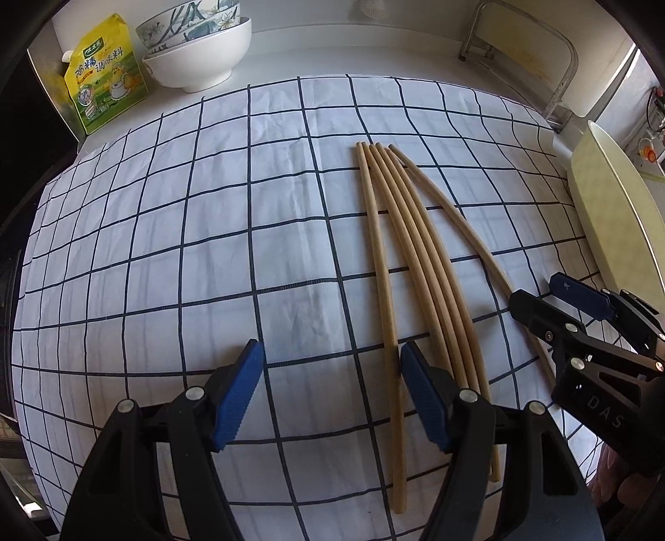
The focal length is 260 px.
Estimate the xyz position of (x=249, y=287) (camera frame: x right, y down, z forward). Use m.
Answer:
(-0.044, 0.004, 0.131)

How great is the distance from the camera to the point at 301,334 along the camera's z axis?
124 millimetres

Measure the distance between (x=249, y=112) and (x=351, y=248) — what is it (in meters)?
0.154

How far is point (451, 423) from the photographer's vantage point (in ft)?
0.213

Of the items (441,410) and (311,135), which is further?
(311,135)

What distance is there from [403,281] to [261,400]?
97 millimetres

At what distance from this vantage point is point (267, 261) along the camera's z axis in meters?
0.136

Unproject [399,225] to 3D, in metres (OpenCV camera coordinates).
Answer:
(0.040, -0.031, 0.144)

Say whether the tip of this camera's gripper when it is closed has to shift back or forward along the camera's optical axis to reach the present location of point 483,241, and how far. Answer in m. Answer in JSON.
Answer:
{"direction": "forward", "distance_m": 0.019}

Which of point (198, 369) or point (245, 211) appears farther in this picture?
point (245, 211)

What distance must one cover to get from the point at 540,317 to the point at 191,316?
187mm

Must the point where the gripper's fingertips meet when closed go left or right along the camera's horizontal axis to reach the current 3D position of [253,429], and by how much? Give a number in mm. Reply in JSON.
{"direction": "left", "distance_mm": 39}

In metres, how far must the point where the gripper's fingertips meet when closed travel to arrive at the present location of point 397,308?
0.040

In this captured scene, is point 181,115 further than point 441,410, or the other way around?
point 181,115

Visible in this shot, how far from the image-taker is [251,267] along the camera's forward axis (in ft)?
0.444

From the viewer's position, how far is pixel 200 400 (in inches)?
2.74

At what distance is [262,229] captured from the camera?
0.143m

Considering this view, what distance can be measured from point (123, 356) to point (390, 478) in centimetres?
16.8

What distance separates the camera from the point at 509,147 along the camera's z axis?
19.3cm

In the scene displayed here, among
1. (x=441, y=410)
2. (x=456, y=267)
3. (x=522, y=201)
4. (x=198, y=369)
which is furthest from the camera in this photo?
(x=522, y=201)

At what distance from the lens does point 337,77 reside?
0.183 m

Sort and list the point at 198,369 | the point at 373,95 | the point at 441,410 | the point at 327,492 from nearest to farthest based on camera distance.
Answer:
1. the point at 441,410
2. the point at 327,492
3. the point at 198,369
4. the point at 373,95

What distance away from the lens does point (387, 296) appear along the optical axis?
5.16 inches

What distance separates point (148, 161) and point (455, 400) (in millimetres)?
266

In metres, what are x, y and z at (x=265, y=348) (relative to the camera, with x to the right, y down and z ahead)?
(-0.033, 0.035, 0.121)

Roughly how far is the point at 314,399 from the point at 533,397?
14.1cm

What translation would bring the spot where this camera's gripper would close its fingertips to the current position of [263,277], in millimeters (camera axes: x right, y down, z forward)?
(-36, -36, 3)
